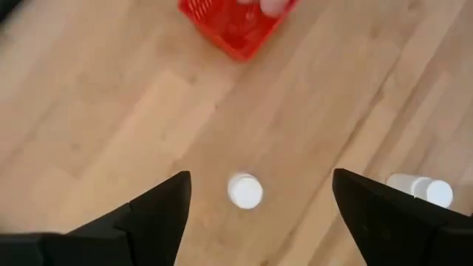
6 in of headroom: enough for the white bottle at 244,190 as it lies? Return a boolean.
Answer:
True
